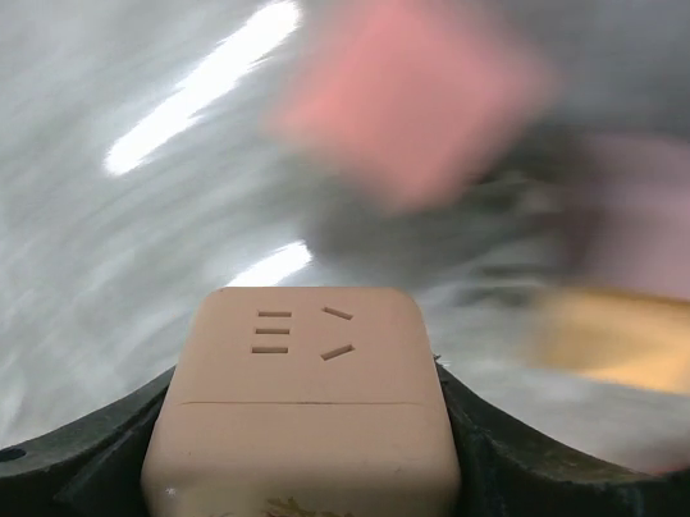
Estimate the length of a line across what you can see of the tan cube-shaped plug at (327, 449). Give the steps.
Physical size: about 5.3 cm
Opposite edges: (148, 451), (454, 449)
Apparent size = sqrt((454 - 148)^2 + (451 - 449)^2) = 306 px
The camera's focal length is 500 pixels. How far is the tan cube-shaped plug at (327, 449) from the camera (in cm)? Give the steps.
Distance from the camera = focal length * physical size / apparent size = 500 * 5.3 / 306 = 8.7 cm
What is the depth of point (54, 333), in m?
0.23
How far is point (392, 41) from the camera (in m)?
0.10
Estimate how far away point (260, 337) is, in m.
0.11
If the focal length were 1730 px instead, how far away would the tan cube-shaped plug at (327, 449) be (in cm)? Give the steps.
Distance from the camera = focal length * physical size / apparent size = 1730 * 5.3 / 306 = 30.0 cm
